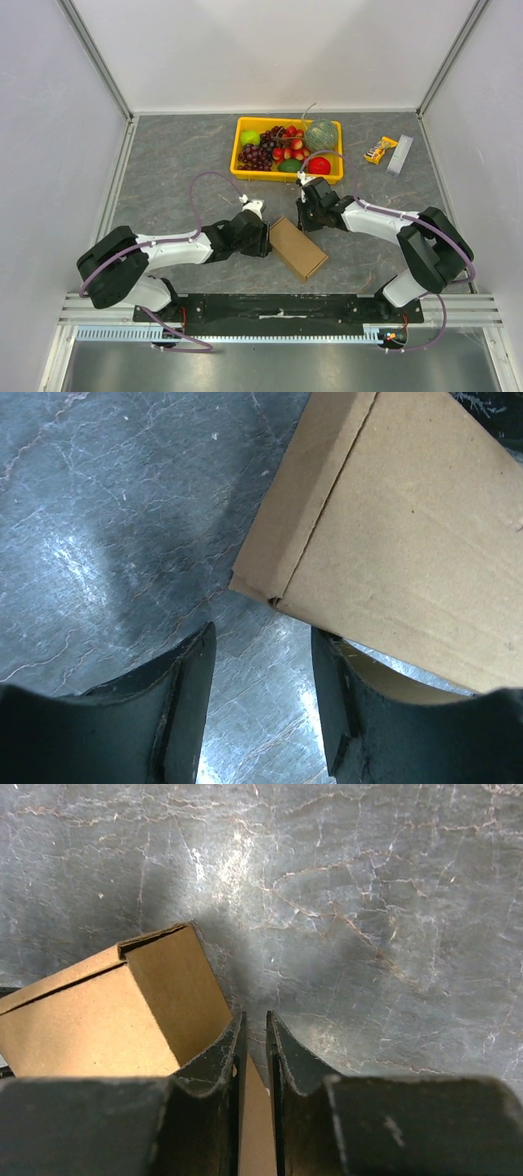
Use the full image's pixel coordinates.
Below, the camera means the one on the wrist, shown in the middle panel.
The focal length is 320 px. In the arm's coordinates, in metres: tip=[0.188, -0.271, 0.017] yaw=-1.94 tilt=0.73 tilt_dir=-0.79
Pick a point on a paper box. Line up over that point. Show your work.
Paper box: at (409, 531)
Where the gripper would land: (254, 623)
Gap right in the picture ≈ 0.047 m
Gap up in the picture ≈ 0.046 m
Picture right, in the arm's axes = (cos(yaw), sin(yaw)) = (cos(-1.94), sin(-1.94)) = (-0.361, -0.933)
Picture up, in the arm's axes = (-sin(yaw), cos(yaw)) = (0.933, -0.361)
Move = gap right × picture right + gap up × picture up = 0.047 × (-0.361, -0.933) + 0.046 × (0.933, -0.361) = (0.026, -0.060) m
Goal = tip + move = (0.188, -0.271) + (0.026, -0.060) = (0.214, -0.331) m
Length of the move = √(0.026² + (-0.060)²) = 0.065 m
Already lined up (within 0.02 m)? 0.065 ≥ 0.02, so no
